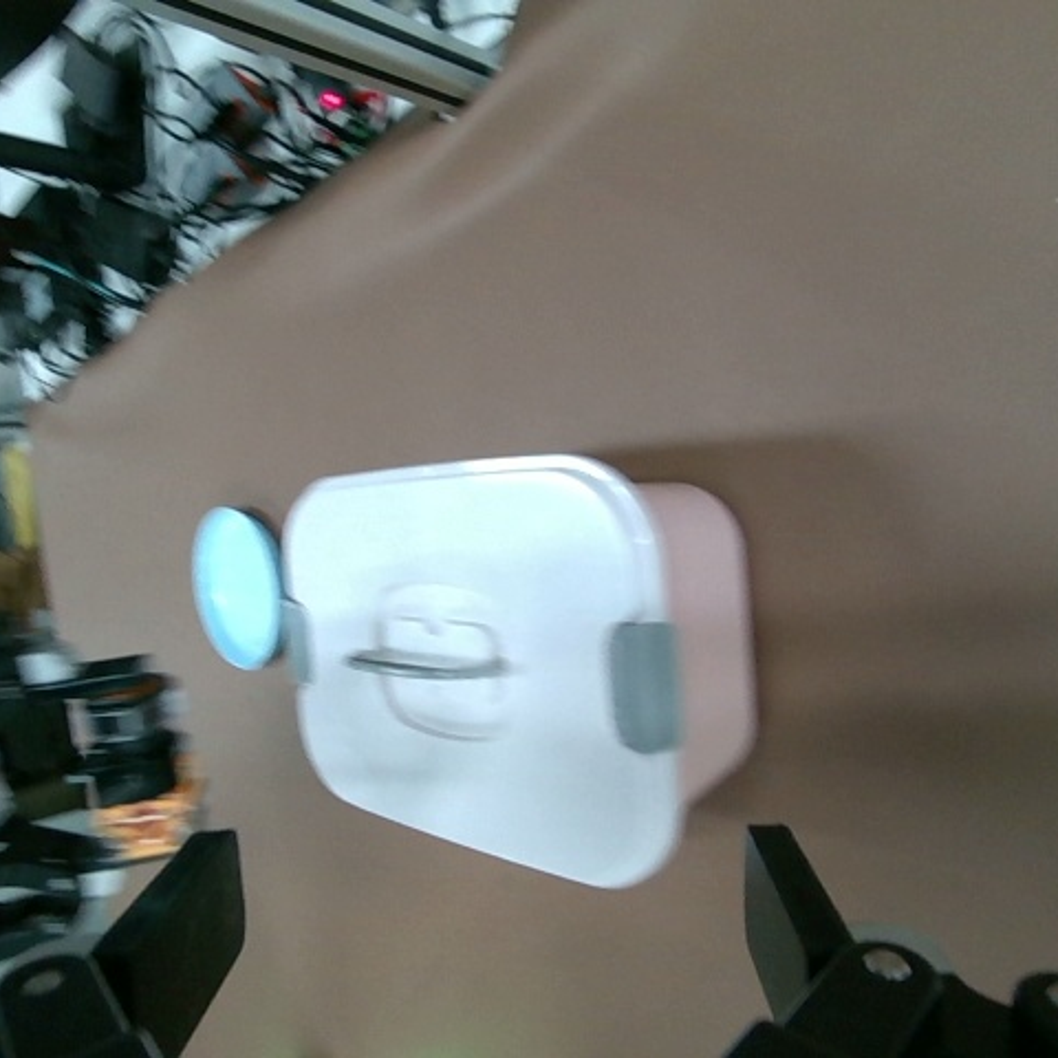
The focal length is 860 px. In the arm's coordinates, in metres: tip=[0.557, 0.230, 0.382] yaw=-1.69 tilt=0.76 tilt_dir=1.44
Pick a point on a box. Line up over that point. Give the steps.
Box: at (501, 664)
Spot straight below the gripper: (1029, 586)
Gap right in the image: about -0.233 m
Gap up in the image: about -0.050 m
Image right, in the arm's axes = (cos(yaw), sin(yaw)) = (cos(-1.69), sin(-1.69)) = (-0.119, -0.993)
Image up, in the arm's axes = (-sin(yaw), cos(yaw)) = (0.993, -0.119)
Move = gap right * image right + gap up * image up = -0.233 * (-0.119, -0.993) + (-0.050) * (0.993, -0.119) = (-0.022, 0.237) m
Goal = tip + move = (0.557, 0.230) + (-0.022, 0.237) = (0.535, 0.467) m
Length of the move = sqrt((-0.022)^2 + 0.237^2) = 0.238 m
Lined up to begin with (within 0.02 m)? 0.238 >= 0.02, so no
